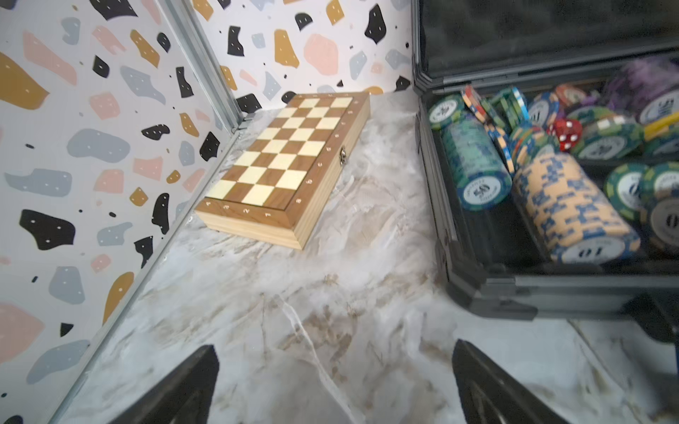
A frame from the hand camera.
> How far forward is the shut tan wooden chessboard box at pixel [290, 161], measured from the fingertips along where the gripper points?
That'd be 0.200 m.
> To point the jaws dead-on at the shut tan wooden chessboard box at pixel [290, 161], how much should they move horizontally and vertically in the gripper frame?
About 0.050 m left and 0.024 m up.
